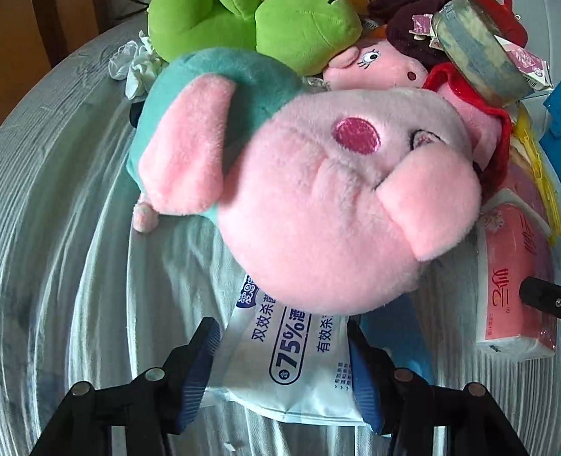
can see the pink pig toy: yes
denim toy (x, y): not found
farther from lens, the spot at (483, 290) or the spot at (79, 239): the spot at (483, 290)
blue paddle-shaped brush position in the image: blue paddle-shaped brush not visible
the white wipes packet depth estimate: 10.0 centimeters
